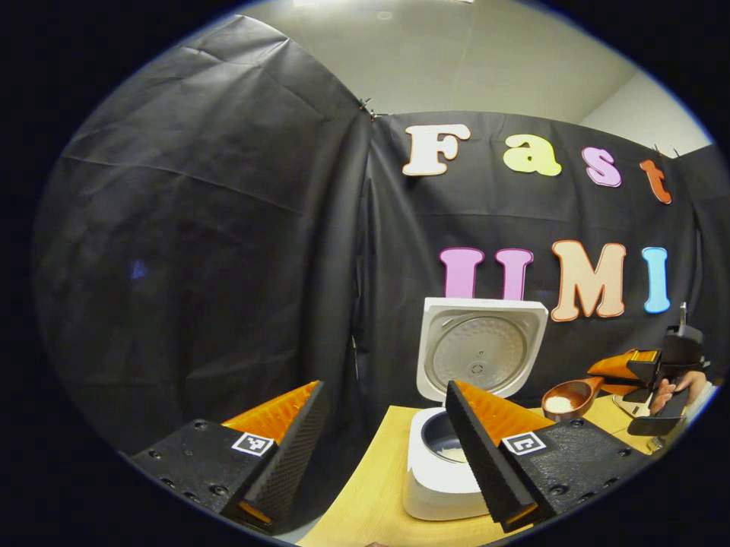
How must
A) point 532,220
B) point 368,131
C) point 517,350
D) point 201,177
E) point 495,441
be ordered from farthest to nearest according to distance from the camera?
point 368,131 > point 532,220 > point 517,350 > point 201,177 > point 495,441

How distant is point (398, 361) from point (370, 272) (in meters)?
0.36

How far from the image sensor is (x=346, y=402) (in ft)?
2.46

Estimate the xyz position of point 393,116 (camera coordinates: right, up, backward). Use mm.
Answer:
(113, 836, -910)

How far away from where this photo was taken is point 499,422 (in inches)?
3.13

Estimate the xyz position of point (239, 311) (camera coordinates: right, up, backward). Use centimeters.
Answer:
(-24.1, -8.0, -41.5)

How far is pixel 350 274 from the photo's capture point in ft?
2.53

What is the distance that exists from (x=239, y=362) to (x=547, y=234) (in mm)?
933

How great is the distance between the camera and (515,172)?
679 mm

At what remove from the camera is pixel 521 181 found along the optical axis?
2.194 ft

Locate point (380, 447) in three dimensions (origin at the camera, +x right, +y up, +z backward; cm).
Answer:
(2.5, -47.4, -44.3)

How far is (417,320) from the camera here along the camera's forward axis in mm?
773

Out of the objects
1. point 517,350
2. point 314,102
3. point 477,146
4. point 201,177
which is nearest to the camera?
point 201,177

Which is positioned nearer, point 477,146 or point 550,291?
point 550,291

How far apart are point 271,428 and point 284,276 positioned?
1.566ft

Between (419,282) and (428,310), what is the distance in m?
0.43

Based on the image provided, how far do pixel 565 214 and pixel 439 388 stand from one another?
0.74m

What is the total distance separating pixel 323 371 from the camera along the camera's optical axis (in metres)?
0.66

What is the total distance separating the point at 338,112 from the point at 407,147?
1.099ft

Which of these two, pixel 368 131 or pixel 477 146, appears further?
pixel 368 131

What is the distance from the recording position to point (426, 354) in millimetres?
401

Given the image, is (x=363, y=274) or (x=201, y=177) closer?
(x=201, y=177)

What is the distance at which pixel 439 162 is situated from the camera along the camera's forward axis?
0.81m
